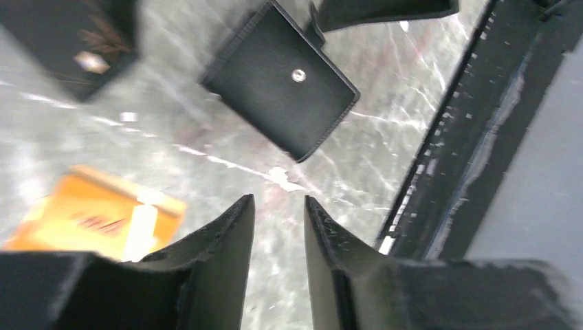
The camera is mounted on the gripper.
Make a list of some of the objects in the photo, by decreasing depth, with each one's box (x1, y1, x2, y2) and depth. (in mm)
1. orange box: [3, 166, 186, 261], 218 mm
2. black box: [0, 0, 138, 101], 192 mm

